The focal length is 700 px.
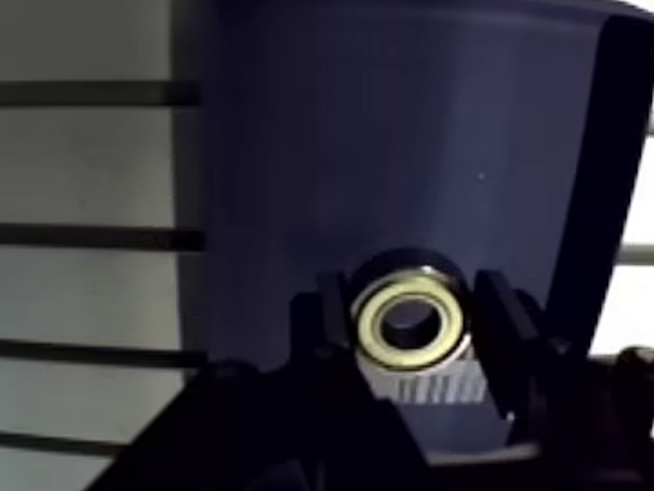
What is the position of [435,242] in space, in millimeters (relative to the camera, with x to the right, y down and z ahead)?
(35, -1, 226)

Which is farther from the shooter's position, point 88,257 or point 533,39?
point 88,257

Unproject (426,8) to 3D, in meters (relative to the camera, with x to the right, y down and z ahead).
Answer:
(0.029, -0.067, 0.190)

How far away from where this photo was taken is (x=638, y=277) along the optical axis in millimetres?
245

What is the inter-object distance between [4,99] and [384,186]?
0.125 metres

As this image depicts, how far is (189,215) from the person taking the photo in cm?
22.2

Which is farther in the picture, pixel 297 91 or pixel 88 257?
pixel 88 257

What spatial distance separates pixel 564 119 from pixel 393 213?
6.2 cm

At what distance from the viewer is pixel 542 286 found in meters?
0.237

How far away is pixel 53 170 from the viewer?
21.2cm

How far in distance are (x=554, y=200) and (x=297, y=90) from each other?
92mm

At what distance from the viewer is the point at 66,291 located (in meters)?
0.234

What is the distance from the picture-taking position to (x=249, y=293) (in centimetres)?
23.1

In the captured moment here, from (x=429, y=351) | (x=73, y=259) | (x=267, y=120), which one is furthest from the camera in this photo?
(x=73, y=259)

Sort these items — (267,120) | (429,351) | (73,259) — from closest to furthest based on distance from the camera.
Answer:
1. (429,351)
2. (267,120)
3. (73,259)

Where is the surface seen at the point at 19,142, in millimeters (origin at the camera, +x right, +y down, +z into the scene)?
(-99, -33, 207)

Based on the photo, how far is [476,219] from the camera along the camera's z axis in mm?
223

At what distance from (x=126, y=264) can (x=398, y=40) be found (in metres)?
0.116

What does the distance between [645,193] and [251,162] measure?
0.451ft

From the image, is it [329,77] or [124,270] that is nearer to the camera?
[329,77]

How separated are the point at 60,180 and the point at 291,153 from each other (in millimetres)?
76

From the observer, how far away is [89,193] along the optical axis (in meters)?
0.217

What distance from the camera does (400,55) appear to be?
0.197 m
